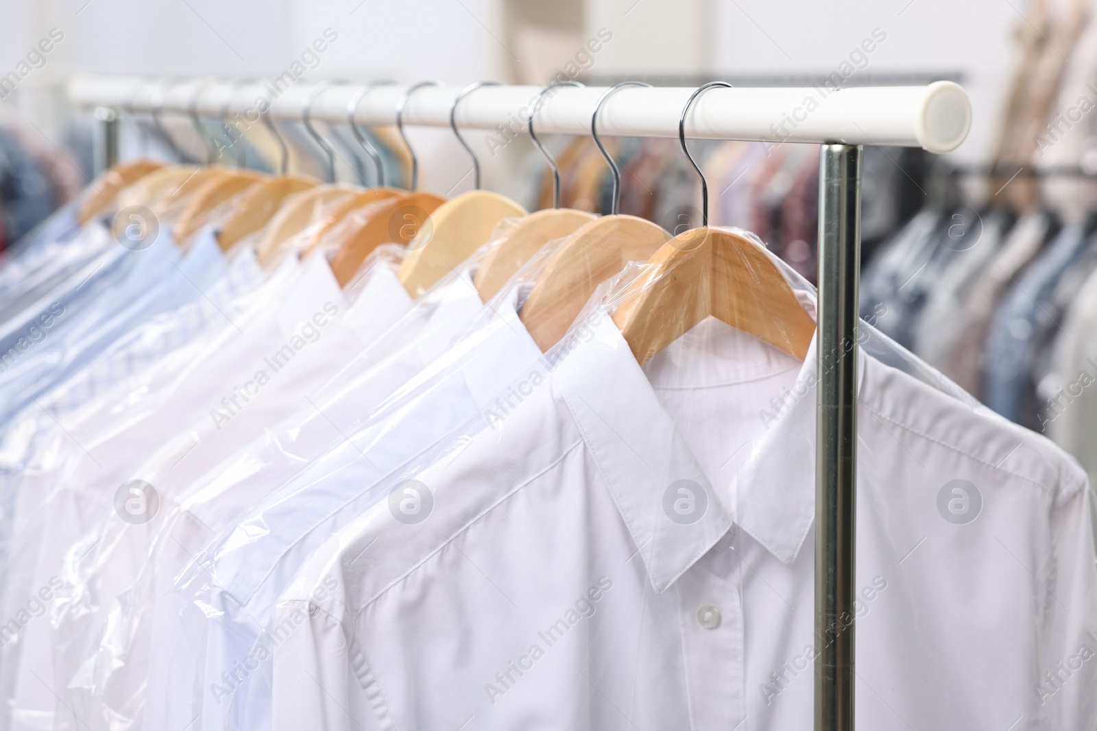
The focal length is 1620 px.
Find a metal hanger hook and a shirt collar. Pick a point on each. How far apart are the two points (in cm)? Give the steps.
Metal hanger hook: at (687, 149), depth ≈ 104.9 cm
Shirt collar: at (674, 465), depth ≈ 104.2 cm
Gap across the image ≈ 20.5 cm
Depth gap = 104.9 - 104.2 = 0.7 cm
Straight-line distance = √(gap across the image² + depth gap²) = √(20.5² + 0.7²) = 20.5 cm
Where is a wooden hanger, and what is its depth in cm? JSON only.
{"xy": [712, 287], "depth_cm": 109.5}
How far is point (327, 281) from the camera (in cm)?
128.6
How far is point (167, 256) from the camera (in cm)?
149.8
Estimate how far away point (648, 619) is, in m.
1.066
